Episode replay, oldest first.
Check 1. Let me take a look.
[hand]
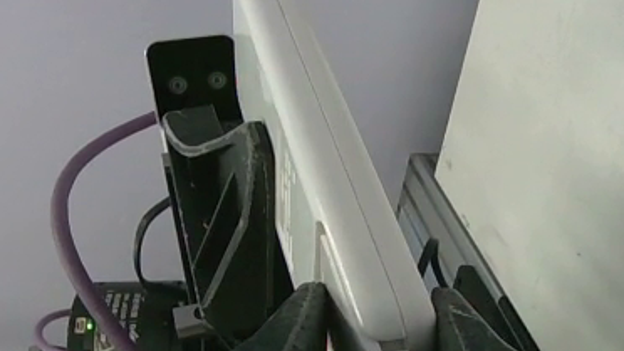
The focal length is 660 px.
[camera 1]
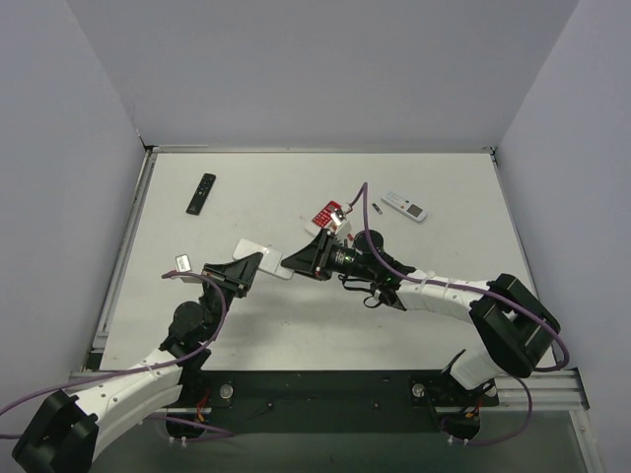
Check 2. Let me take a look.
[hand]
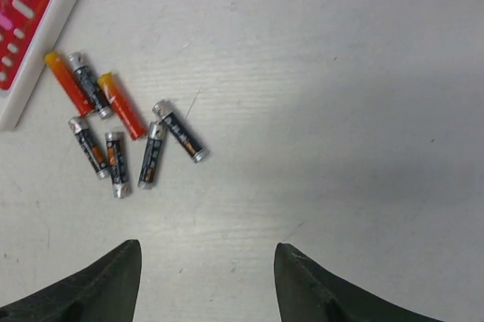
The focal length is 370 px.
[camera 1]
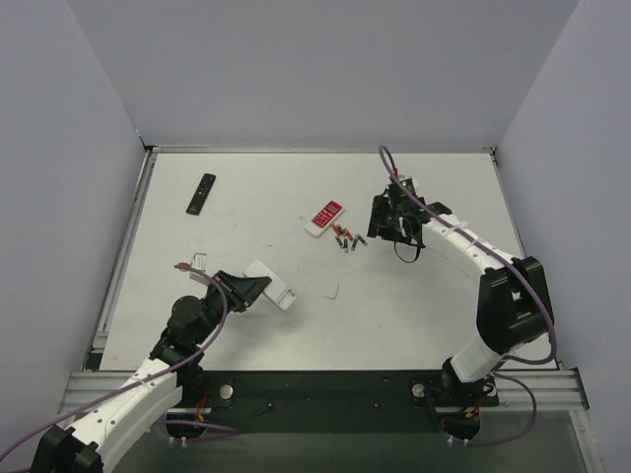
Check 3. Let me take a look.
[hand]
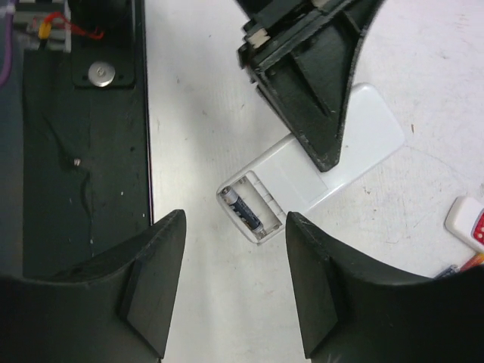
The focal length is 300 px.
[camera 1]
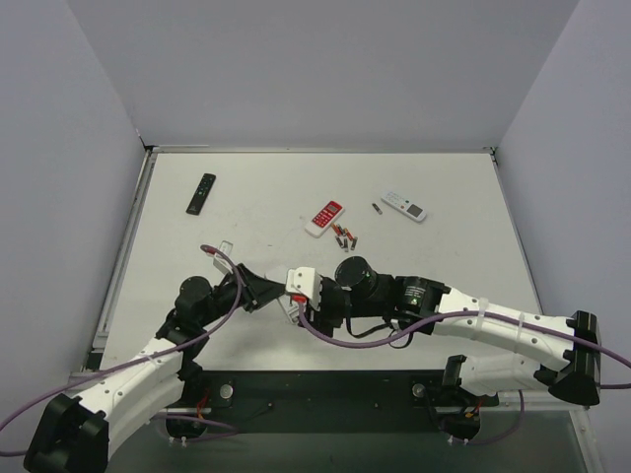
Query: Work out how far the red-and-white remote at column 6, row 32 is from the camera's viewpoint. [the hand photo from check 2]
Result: 219mm or so.
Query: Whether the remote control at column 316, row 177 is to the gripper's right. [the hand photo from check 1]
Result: No.
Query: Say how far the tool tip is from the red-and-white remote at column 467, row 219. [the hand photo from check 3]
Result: It's 372mm.
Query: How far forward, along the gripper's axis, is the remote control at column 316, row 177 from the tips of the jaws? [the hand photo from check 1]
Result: The remote control at column 316, row 177 is 15mm ahead.
